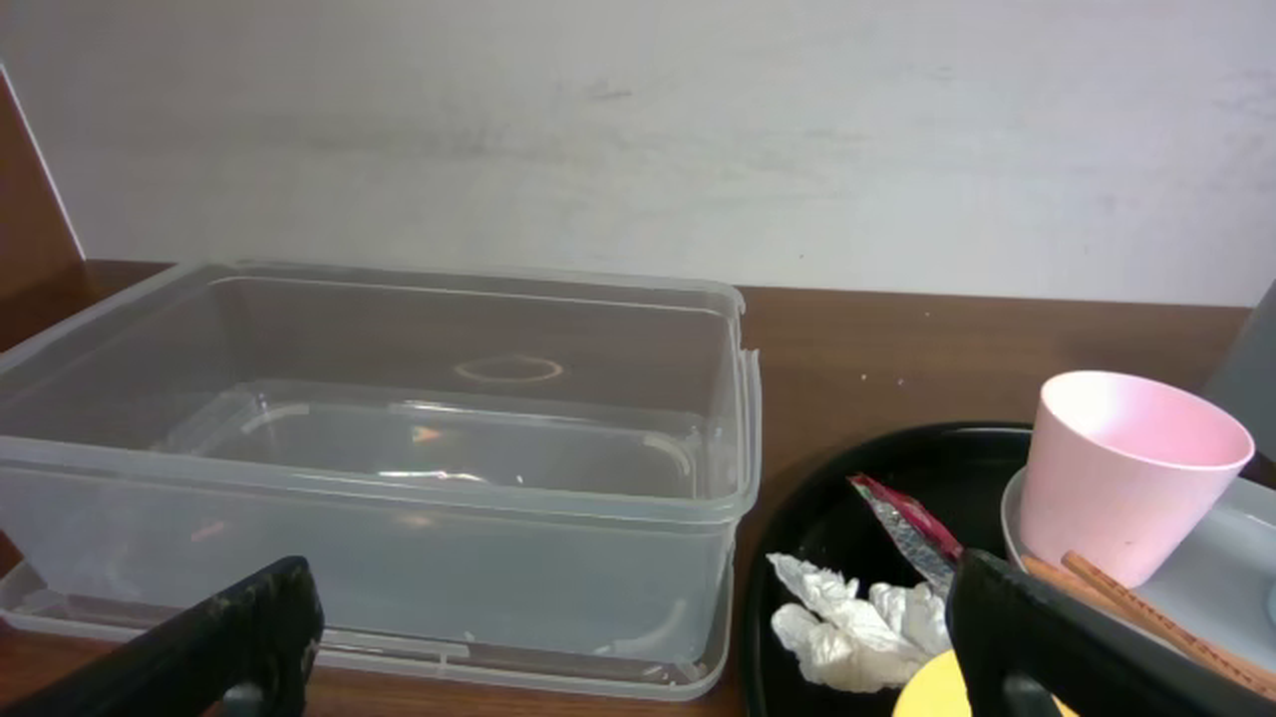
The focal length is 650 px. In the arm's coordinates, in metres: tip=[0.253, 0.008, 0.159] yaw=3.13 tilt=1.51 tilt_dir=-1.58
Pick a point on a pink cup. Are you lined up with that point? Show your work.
Pink cup: pixel (1101, 500)
Spot straight below the gripper: below the picture
Gap right in the picture ≈ 0.207 m
Gap up in the picture ≈ 0.149 m
Picture right, in the arm's axes = (cos(yaw), sin(yaw)) = (cos(3.13), sin(3.13)) = (-1.000, 0.012)
Picture up, in the arm's axes = (-sin(yaw), cos(yaw)) = (-0.012, -1.000)
Move = gap right × picture right + gap up × picture up = 0.207 × (-1.000, 0.012) + 0.149 × (-0.012, -1.000) = (-0.209, -0.147) m
New position = tip + move = (0.253, 0.008) + (-0.209, -0.147) = (0.044, -0.139) m
Length of the move = √((-0.209)² + (-0.147)²) = 0.256 m
Lined up (within 0.02 m)? 0.256 ≥ 0.02, so no
